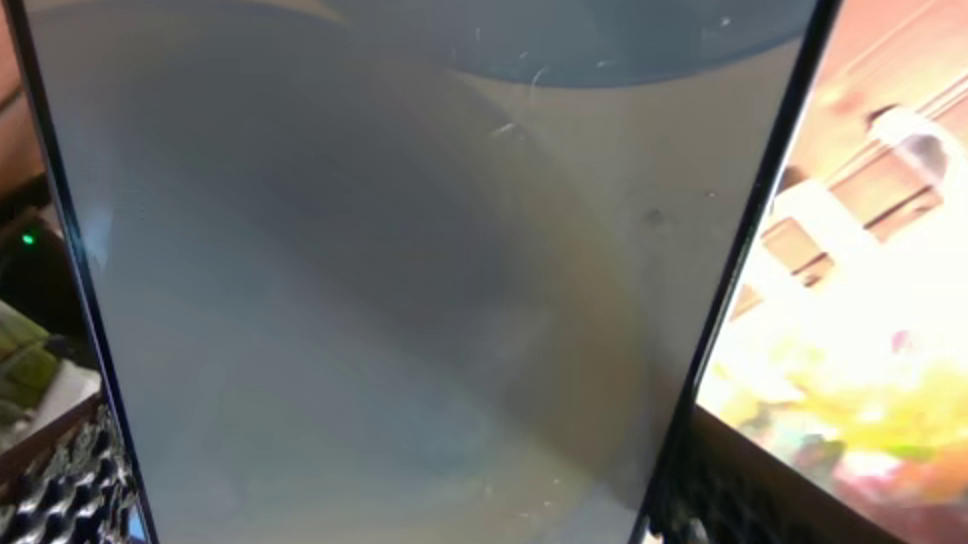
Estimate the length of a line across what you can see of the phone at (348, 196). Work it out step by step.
Real span ≈ 7.5 cm
Opposite edges: (57, 196), (769, 196)
Span in pixels = 769 - 57 = 712 px
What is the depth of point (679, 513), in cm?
8.6
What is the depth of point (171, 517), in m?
0.10
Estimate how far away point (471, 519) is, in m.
0.09
